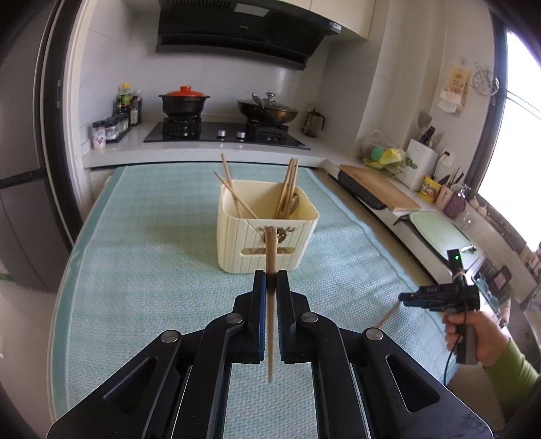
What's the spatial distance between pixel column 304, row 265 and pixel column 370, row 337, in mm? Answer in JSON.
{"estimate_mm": 369}
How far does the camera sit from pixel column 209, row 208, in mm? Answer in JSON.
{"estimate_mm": 519}
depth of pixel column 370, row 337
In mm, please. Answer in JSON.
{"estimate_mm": 62}
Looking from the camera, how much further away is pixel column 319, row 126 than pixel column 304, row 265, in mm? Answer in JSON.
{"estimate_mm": 810}
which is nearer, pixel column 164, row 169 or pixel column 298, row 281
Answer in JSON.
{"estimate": "pixel column 298, row 281"}
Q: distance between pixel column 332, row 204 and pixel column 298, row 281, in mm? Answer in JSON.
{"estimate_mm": 380}
